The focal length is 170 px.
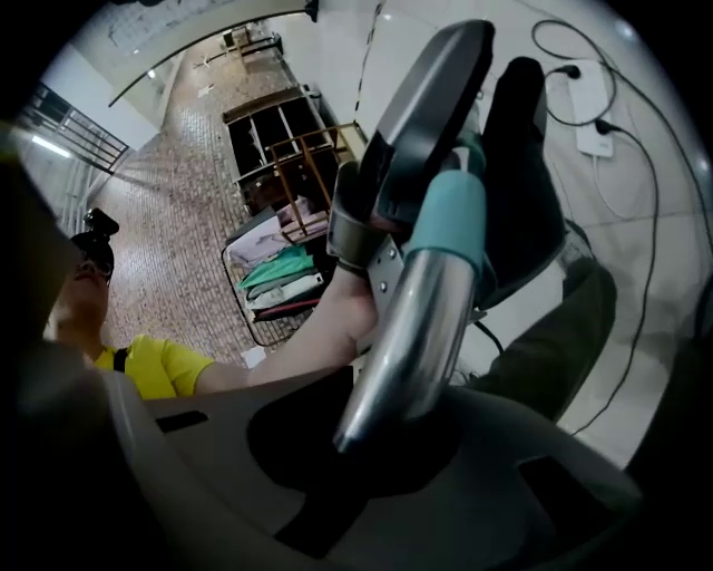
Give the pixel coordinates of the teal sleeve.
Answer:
(451,223)

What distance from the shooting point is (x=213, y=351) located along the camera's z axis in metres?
1.527

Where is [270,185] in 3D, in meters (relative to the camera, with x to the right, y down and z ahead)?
(-0.759, -0.844, 1.246)

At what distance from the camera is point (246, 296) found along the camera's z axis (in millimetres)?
1232

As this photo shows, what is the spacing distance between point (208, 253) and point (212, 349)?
1105mm

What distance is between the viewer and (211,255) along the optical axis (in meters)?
1.526

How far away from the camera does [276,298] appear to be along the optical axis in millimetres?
1241

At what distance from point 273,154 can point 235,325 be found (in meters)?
1.687

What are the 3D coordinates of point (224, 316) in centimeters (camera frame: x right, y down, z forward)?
(-147.4, 36.6, 156.3)

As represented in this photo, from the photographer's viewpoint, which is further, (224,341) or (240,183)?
(224,341)

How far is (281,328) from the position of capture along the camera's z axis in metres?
1.689

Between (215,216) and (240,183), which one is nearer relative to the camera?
(240,183)

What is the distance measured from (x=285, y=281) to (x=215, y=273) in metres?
1.051

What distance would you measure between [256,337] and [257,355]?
0.209m

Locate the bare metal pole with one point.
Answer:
(418, 323)

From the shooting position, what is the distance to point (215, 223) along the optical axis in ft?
5.012

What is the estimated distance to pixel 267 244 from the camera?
139.3 centimetres

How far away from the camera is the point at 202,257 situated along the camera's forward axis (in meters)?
1.503
